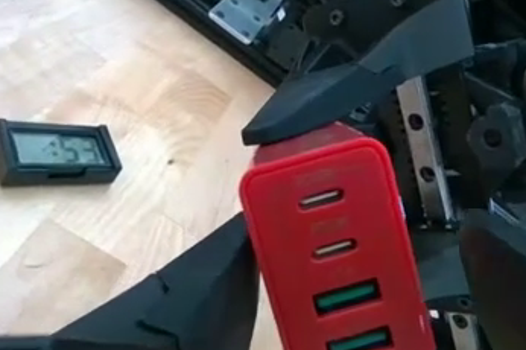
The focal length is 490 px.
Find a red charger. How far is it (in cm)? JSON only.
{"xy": [318, 187], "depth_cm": 8.9}
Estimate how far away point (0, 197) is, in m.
0.24
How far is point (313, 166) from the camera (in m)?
0.09
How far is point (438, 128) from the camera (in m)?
0.18
